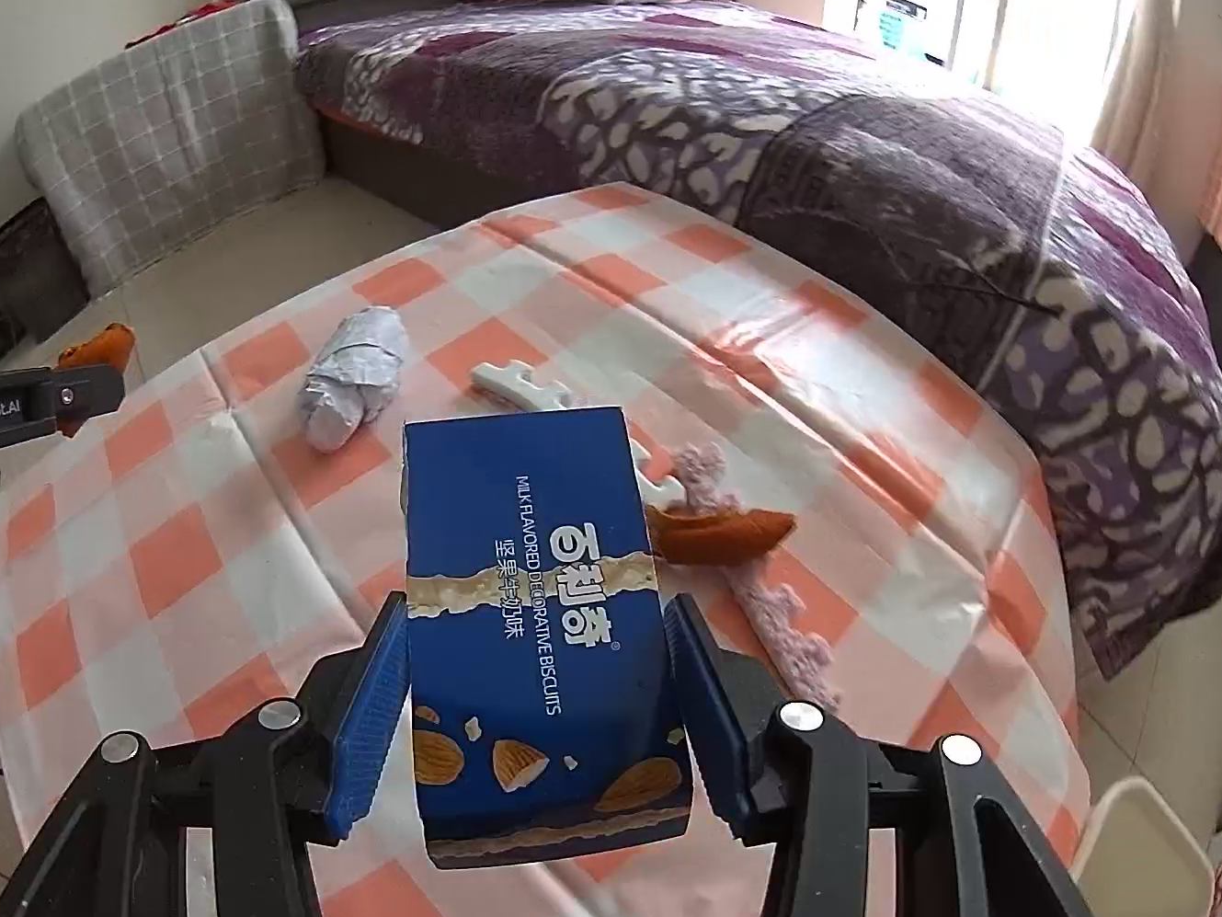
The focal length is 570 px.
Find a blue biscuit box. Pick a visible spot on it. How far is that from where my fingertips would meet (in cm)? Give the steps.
Where the fingertips would meet: at (549, 624), depth: about 12.9 cm
Blue biscuit box: at (546, 728), depth: about 9.7 cm
Ahead = object depth - fingertip depth = 9.7 - 12.9 = -3.2 cm
Right of the fingertips: about -0.1 cm
Down from the fingertips: about 1.1 cm
Straight-line distance = sqrt(ahead^2 + right^2 + down^2) = sqrt((-3.2)^2 + (-0.1)^2 + 1.1^2) = 3.4 cm
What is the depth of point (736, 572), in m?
0.242
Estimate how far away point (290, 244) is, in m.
1.007
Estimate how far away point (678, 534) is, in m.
0.240
